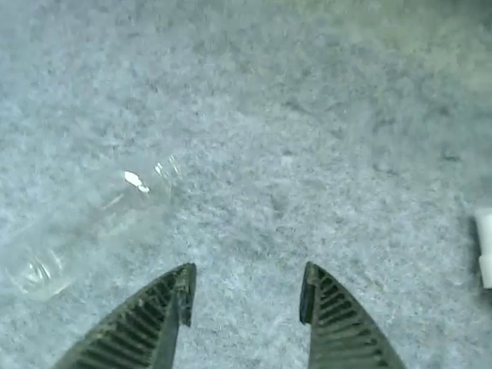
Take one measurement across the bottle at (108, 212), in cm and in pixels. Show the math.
Physical size ≈ 12.6 cm
Edge pixels: (8, 277), (179, 167)
Apparent size = √((179 − 8)² + (277 − 167)²) = 203 px
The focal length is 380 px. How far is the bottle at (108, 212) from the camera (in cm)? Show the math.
Distance from the camera = focal length × physical size / apparent size = 380 × 12.6 / 203 = 23.6 cm
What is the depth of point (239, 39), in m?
0.245
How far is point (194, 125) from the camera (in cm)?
24.0
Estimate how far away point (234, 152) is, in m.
0.234
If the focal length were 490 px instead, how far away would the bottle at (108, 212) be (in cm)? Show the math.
Distance from the camera = focal length × physical size / apparent size = 490 × 12.6 / 203 = 30.4 cm
